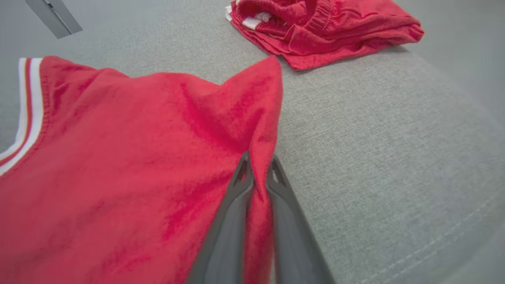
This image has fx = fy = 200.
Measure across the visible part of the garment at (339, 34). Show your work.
Actual size: about 19.1 cm
Edges: (242, 34), (423, 34)
Size in pixels = 423 - 242 = 181 px
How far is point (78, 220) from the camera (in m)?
0.098
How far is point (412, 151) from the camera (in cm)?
13.3
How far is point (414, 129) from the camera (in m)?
0.142
